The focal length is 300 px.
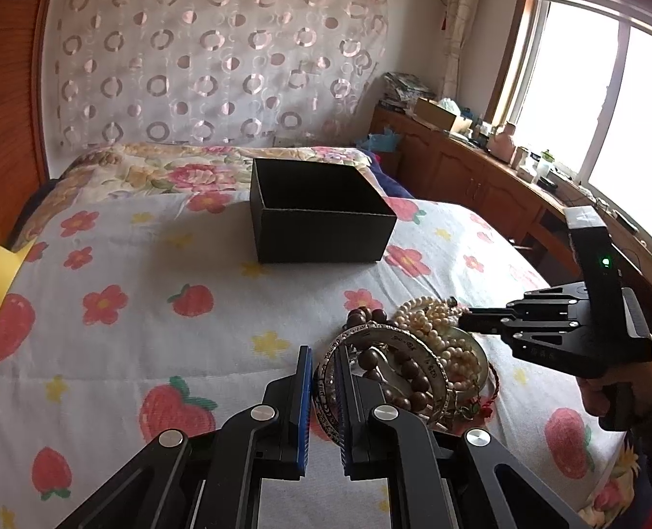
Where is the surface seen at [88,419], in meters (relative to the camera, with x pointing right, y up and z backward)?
(-0.148, -0.094, -0.121)

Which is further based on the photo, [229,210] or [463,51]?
[463,51]

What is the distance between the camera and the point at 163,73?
139.0cm

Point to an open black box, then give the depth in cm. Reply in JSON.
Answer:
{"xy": [319, 216], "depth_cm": 25.3}

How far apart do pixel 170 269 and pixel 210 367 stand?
108 mm

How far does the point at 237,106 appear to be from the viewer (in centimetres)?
175.6

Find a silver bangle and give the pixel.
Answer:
(392, 339)

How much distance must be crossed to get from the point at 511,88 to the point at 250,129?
6.124 feet

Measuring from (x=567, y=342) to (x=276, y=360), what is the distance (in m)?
0.21

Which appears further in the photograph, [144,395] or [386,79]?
[386,79]

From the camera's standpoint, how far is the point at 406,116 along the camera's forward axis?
1.85 metres

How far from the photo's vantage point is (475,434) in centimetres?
6.3

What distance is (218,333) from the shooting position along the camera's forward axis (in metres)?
0.20

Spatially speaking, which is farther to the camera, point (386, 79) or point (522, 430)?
point (386, 79)

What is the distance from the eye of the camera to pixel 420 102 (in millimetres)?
1718

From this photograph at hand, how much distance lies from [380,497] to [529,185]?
4.977ft

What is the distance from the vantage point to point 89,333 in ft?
0.55

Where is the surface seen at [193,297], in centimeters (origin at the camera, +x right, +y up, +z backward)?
(-10.6, -2.6, -22.2)

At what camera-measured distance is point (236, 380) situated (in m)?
0.18
